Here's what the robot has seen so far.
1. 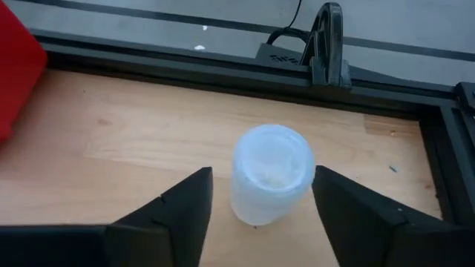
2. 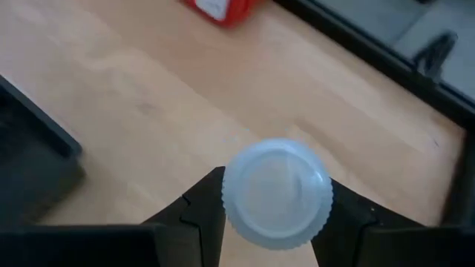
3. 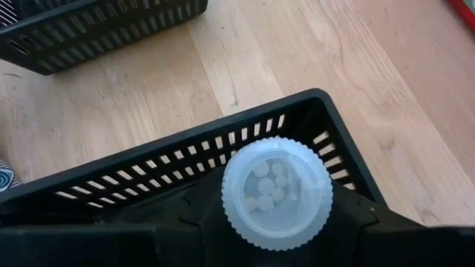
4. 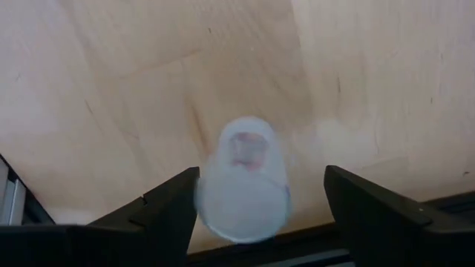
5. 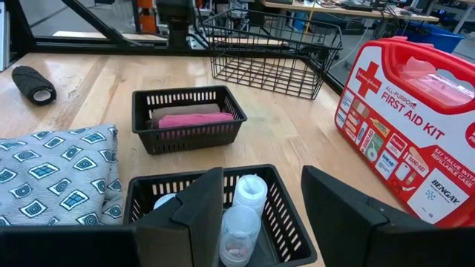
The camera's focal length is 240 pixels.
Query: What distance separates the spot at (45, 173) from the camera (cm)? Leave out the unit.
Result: 24.4
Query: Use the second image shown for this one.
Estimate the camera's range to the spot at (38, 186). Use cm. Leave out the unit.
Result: 16.9
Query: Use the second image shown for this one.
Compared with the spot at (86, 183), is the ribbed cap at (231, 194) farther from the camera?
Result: Nope.
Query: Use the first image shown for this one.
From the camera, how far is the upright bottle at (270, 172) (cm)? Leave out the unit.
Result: 9.0
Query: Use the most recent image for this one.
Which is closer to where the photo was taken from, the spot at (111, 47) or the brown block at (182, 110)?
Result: brown block at (182, 110)
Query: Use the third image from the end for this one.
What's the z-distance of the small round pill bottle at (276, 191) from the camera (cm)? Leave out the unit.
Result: 6.4
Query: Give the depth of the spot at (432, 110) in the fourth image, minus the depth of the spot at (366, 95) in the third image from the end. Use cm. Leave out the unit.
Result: -4.3
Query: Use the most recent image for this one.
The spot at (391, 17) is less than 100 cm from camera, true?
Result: Nope.
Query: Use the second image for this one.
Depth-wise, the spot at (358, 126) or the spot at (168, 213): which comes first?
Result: spot at (168, 213)
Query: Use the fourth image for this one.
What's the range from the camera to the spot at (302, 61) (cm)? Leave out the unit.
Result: 12.5
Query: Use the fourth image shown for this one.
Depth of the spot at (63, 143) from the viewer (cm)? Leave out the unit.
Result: 15.0
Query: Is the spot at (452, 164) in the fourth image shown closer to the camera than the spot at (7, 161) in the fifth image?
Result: Yep.
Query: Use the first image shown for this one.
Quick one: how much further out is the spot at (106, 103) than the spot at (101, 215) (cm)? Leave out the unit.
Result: 3.4
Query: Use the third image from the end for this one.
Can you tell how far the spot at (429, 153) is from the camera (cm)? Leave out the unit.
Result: 16.5
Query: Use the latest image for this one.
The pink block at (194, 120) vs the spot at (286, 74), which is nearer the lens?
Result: pink block at (194, 120)
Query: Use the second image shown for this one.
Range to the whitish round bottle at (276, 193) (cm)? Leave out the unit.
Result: 6.8
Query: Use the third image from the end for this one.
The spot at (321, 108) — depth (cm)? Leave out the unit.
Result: 11.2
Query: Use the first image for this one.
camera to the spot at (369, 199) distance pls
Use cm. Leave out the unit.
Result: 7.2
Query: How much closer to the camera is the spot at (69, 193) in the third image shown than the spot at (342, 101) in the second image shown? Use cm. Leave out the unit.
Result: 13.0
